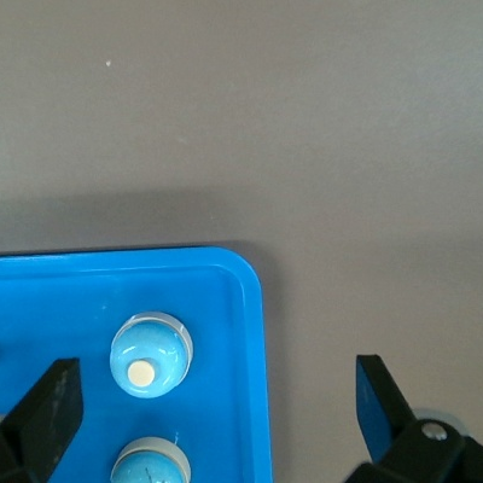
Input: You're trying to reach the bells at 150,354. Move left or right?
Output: Left, no doubt.
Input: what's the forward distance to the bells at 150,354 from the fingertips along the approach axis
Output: 173 millimeters along the approach axis.
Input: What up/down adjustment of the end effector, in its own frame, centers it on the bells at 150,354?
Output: Move 79 millimeters down.
